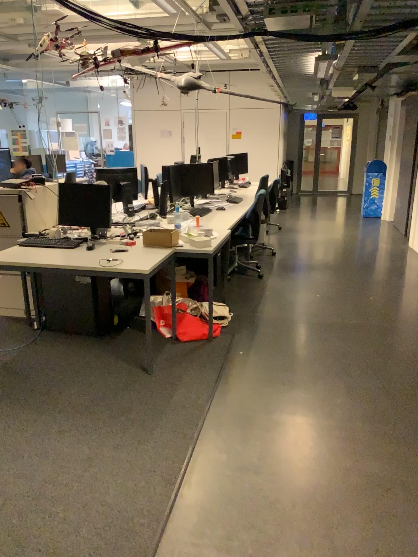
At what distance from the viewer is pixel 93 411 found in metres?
2.67

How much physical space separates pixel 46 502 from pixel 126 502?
35 centimetres

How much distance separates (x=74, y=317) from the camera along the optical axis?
12.1 feet

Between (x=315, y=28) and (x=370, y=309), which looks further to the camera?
(x=370, y=309)

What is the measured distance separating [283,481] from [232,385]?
890 millimetres

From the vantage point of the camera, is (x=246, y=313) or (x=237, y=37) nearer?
(x=237, y=37)

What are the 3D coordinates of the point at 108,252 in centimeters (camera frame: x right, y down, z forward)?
(-70, -14, 328)

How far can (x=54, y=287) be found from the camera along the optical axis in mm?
3703

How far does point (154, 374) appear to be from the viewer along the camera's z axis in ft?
10.2

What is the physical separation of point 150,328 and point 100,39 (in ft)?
7.28

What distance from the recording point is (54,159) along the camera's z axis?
4.33 m

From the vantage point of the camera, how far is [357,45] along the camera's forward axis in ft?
10.8

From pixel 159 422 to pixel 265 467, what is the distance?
66cm

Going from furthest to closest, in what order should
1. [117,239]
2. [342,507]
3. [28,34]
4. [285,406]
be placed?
[28,34] > [117,239] > [285,406] > [342,507]

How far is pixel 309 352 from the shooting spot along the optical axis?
3.40 meters

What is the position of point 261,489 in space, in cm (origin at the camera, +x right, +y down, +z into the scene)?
(24, 97, 207)

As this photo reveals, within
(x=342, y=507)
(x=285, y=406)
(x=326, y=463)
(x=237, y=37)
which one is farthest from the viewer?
(x=237, y=37)

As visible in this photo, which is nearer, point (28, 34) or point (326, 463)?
point (326, 463)

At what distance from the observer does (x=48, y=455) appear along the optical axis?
7.52 feet

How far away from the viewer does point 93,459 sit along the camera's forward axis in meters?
2.27

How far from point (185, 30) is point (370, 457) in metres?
2.73

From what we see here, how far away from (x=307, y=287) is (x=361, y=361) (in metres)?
1.68

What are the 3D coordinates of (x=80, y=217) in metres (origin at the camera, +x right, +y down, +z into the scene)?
(-1.03, -0.44, 3.77)
